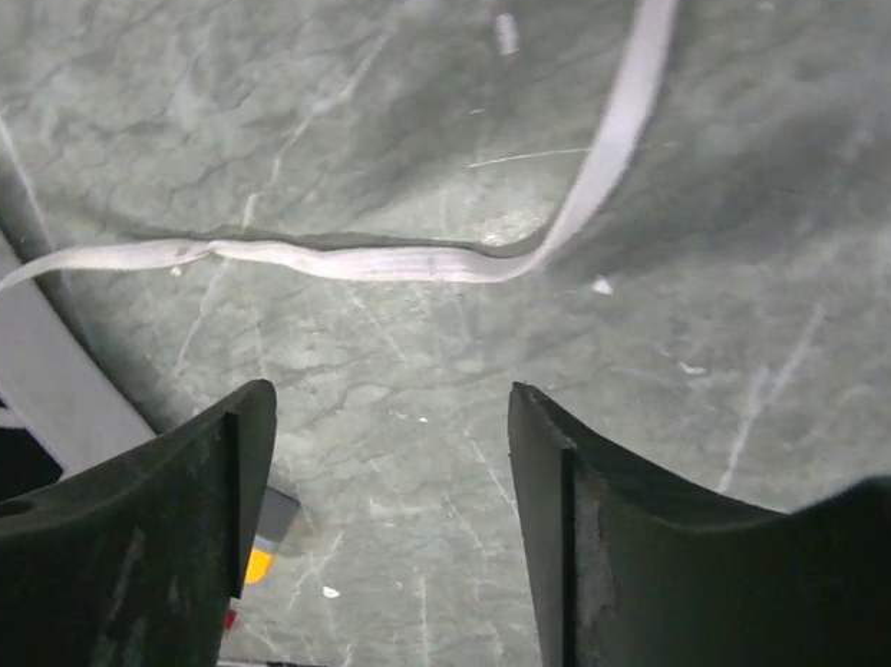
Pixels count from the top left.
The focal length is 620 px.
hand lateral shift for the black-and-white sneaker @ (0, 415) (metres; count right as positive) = -0.135
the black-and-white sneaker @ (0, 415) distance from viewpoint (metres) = 0.209
